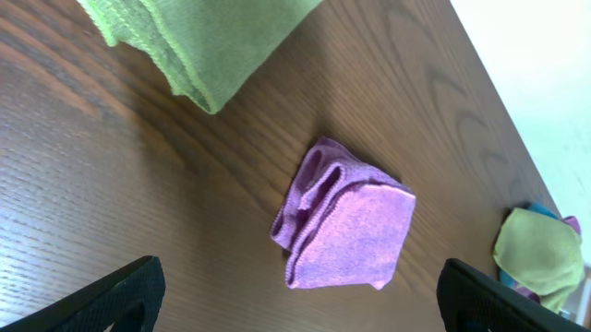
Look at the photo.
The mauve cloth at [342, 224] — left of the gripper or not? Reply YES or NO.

NO.

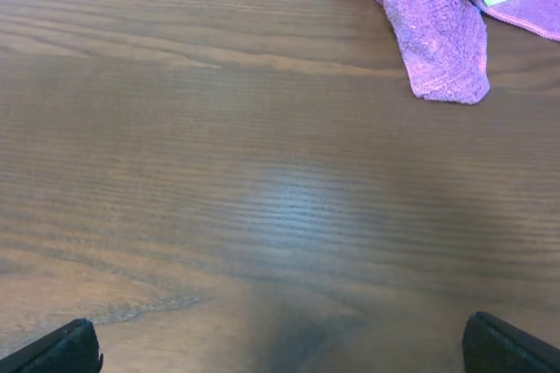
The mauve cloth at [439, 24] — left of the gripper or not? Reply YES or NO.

NO.

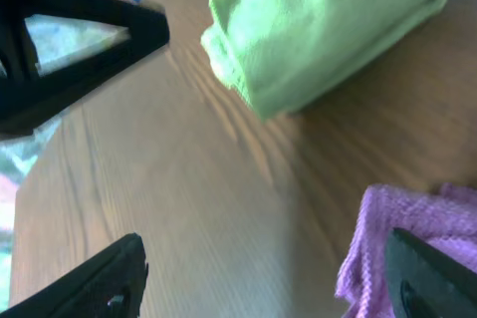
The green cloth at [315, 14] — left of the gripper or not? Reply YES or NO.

NO.

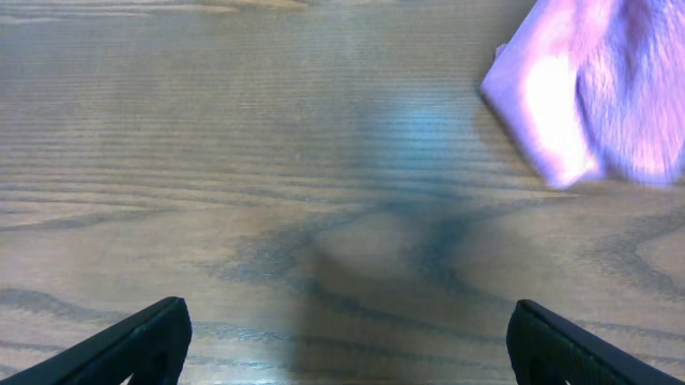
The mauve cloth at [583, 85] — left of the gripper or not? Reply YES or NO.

NO.

